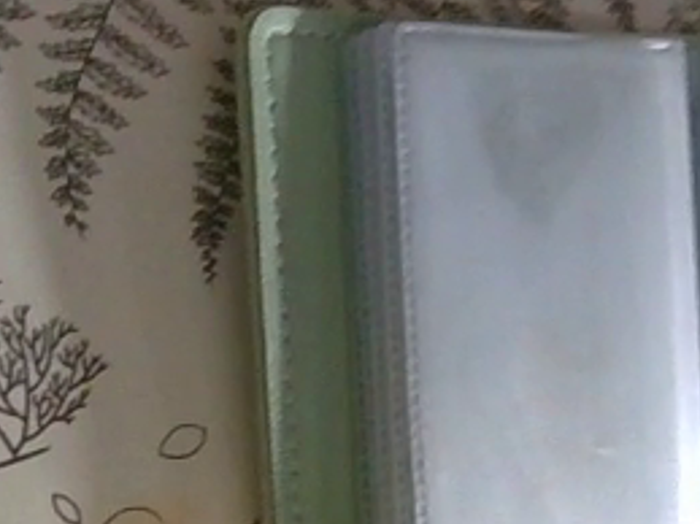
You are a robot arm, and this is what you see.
the spot at pixel column 55, row 66 depth estimate (mm): 130
measured depth of the spot at pixel column 574, row 209 (mm): 152
the spot at pixel column 604, row 36 observed depth (mm): 158
the spot at pixel column 585, row 39 depth from viewpoint (mm): 156
the spot at pixel column 158, row 290 camera range (mm): 136
